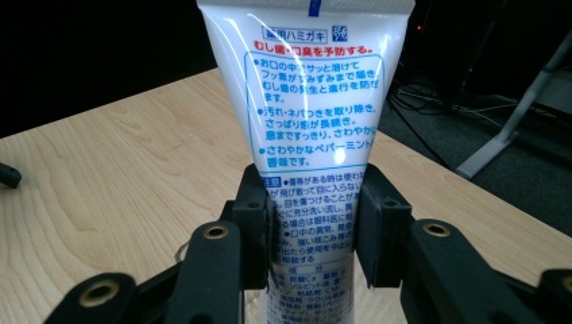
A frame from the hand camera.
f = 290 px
Question: Tell me how far into the scene the white toothpaste tube at 313,115 sits, measured from the camera. Give it in cm. Answer in a sentence.
Answer: The white toothpaste tube at 313,115 appears at a camera distance of 8 cm.

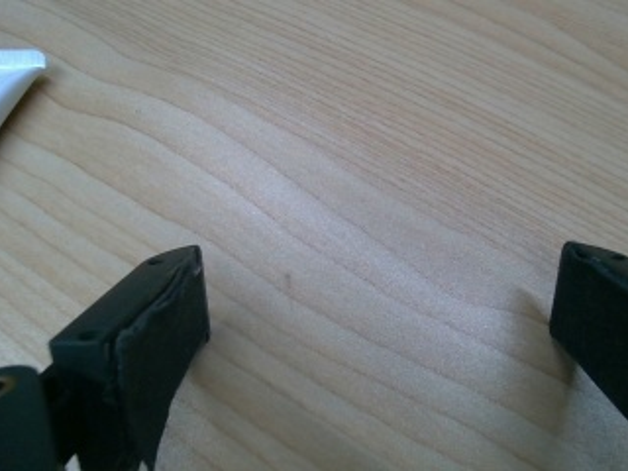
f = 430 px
Question: Tell me how far into the scene the spot at pixel 426,407 sits, measured from the camera. Give it in cm. Answer in a sentence.
Answer: The spot at pixel 426,407 appears at a camera distance of 9 cm.

